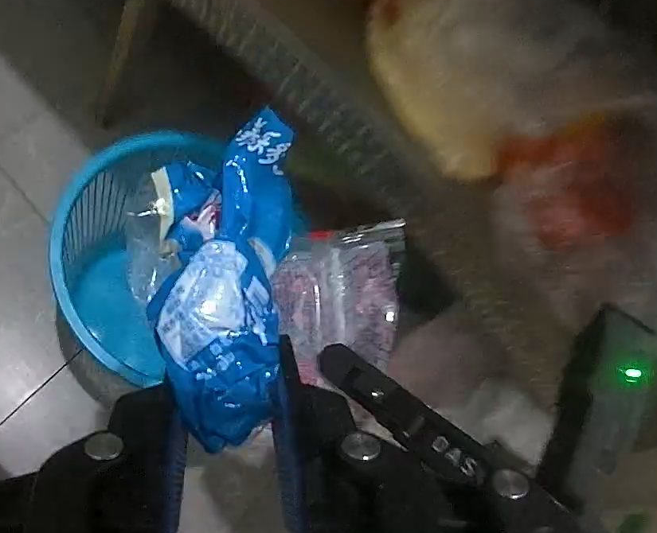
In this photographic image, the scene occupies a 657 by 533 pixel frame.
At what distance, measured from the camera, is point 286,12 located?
0.373 meters

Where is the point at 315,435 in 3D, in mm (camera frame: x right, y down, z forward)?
(-1, 30, 85)

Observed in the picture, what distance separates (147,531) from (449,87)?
14.17 inches

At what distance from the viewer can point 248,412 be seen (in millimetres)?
97

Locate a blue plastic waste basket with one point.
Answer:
[95, 283]

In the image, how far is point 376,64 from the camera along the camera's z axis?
394 millimetres

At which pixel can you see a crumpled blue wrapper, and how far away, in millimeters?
(219, 315), 98 millimeters

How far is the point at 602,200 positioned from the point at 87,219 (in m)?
0.459

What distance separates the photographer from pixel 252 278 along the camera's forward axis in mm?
103

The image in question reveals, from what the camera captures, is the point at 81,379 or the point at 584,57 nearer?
the point at 584,57

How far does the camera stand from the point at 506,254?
0.382 metres

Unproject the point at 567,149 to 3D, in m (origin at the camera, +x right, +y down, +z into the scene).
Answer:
(0.199, -0.089, 0.358)

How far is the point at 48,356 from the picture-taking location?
0.503 m

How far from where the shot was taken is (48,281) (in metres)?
0.526

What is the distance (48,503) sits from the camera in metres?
0.056

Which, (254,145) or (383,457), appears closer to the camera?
(383,457)

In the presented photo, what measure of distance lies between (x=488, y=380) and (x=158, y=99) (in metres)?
0.624

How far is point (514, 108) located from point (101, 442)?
0.352m

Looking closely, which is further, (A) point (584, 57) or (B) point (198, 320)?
(A) point (584, 57)
